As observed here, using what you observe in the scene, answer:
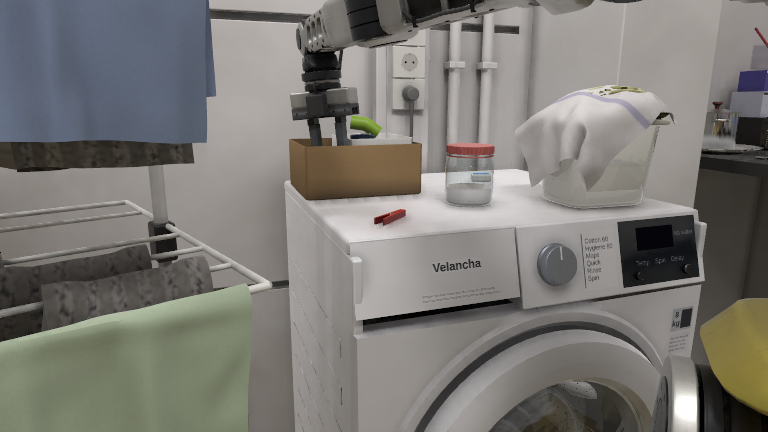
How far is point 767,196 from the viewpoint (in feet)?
5.723

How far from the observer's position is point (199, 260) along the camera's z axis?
0.507m

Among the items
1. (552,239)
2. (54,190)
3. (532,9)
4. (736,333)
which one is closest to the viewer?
(736,333)

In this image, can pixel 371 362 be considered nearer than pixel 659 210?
Yes

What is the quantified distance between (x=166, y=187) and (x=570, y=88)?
94.1 centimetres

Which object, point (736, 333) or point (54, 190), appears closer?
point (736, 333)

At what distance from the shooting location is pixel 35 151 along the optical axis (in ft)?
1.318

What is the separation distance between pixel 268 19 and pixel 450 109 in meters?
0.469

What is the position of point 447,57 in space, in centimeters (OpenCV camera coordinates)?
(15.6, -38.9, 125.4)

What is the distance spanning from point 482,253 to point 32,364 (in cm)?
52.2

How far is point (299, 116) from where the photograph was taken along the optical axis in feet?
2.963

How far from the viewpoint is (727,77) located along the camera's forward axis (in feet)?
5.272

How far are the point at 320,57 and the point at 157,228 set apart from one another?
0.395 meters

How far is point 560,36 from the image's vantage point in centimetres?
121.7

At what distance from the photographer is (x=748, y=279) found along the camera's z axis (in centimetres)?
182.7

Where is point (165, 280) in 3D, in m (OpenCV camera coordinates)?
(-0.207, 0.061, 0.484)

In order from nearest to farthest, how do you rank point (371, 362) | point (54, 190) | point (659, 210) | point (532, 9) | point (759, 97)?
point (371, 362)
point (659, 210)
point (54, 190)
point (532, 9)
point (759, 97)

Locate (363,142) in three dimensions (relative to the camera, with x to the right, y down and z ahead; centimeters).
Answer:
(-3.8, -13.5, 93.7)

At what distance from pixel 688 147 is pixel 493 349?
77.2 cm

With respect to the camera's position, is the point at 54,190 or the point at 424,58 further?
the point at 424,58

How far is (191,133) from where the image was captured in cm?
40.3

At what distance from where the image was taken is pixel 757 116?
4.927 ft

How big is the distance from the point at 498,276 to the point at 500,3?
0.376m
